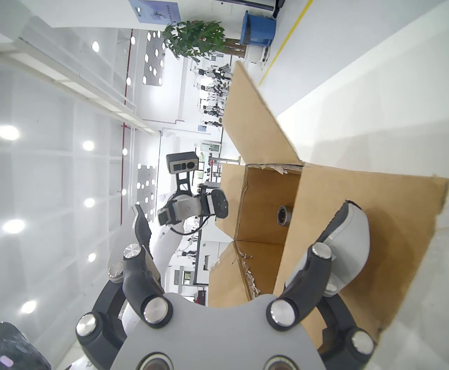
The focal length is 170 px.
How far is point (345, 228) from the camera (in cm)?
8.0
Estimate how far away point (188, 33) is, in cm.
260.0
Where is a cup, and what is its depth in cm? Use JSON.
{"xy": [282, 215], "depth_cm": 41.0}
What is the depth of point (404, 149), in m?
0.215
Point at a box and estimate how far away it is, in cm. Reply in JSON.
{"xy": [368, 196], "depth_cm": 13.5}
